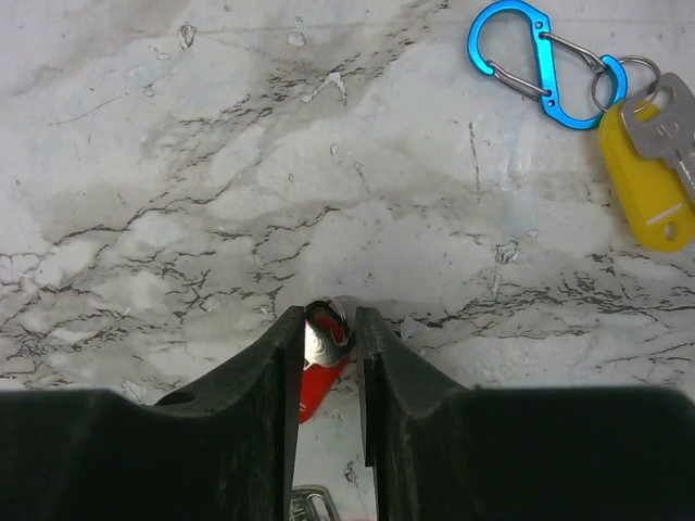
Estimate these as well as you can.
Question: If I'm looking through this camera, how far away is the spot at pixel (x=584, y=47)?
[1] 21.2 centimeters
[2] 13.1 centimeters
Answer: [2]

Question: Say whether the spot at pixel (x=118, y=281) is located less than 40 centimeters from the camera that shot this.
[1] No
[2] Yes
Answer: [2]

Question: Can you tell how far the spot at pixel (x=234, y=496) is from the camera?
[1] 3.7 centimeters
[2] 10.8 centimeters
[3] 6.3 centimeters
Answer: [3]

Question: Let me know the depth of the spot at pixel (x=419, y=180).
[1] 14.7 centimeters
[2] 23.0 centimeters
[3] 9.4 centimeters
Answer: [1]

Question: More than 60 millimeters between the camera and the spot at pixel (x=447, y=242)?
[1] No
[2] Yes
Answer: [2]

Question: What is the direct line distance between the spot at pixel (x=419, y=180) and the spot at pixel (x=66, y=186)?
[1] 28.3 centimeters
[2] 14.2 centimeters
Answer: [2]

